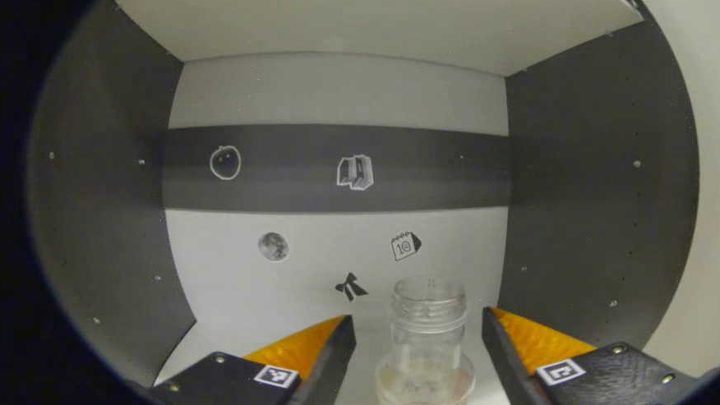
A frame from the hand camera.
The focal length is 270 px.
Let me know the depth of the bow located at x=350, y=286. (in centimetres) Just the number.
33.7
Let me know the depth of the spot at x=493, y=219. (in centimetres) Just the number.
34.8
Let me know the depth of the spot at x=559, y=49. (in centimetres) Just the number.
19.9
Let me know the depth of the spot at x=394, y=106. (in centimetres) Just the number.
31.0
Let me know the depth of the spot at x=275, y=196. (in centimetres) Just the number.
31.1
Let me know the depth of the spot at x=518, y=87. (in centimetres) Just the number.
30.3
